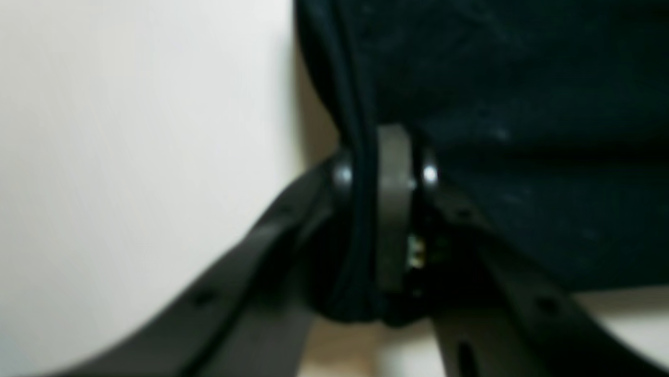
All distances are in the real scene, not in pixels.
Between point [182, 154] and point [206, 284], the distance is 4 inches.
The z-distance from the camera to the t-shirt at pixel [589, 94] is 5 inches.
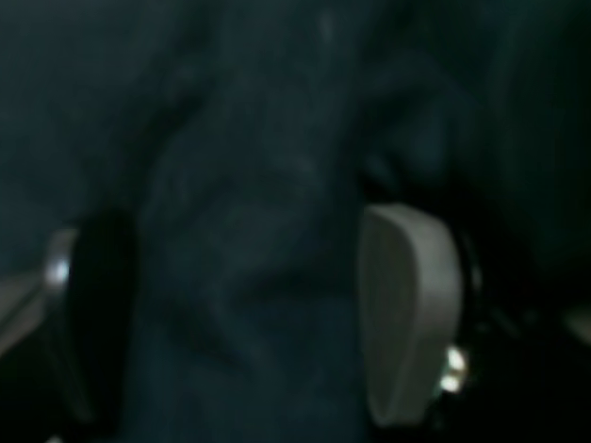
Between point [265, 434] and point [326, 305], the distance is 1 inch.
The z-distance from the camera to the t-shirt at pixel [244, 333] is 4 inches.
